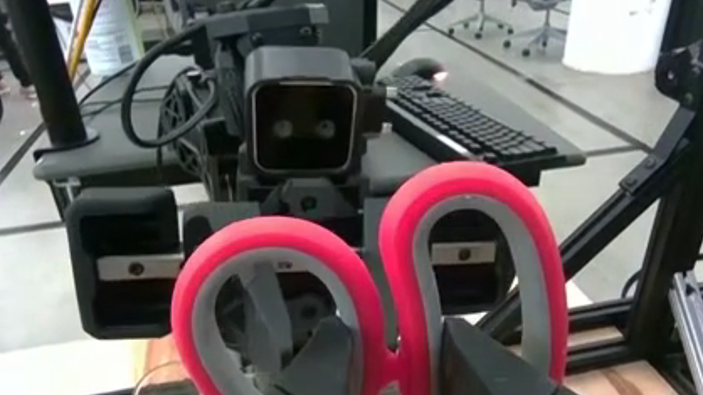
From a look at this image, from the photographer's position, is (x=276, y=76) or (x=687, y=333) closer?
(x=276, y=76)

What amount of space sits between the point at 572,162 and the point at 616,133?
294.8 cm

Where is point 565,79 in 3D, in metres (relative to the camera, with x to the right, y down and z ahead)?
(1.708, -0.930, 4.416)

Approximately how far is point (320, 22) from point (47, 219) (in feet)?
9.429

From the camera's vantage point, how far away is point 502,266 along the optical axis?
0.252 m

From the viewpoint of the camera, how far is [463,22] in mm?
5724

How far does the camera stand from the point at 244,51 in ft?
0.903

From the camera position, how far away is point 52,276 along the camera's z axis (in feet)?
7.444

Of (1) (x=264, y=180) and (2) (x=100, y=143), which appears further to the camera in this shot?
(2) (x=100, y=143)

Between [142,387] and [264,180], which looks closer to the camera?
[264,180]

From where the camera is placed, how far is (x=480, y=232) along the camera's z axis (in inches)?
9.57

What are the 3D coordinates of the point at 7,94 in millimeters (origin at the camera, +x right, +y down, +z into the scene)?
(-2932, -869, 4695)

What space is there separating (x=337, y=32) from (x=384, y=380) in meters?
0.593

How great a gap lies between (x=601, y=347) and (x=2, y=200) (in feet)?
10.588

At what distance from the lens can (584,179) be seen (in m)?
2.933

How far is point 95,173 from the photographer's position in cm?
70.2

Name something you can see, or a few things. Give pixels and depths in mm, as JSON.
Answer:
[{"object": "red-handled scissors", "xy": [406, 286], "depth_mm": 98}]

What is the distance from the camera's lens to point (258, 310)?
0.168 meters
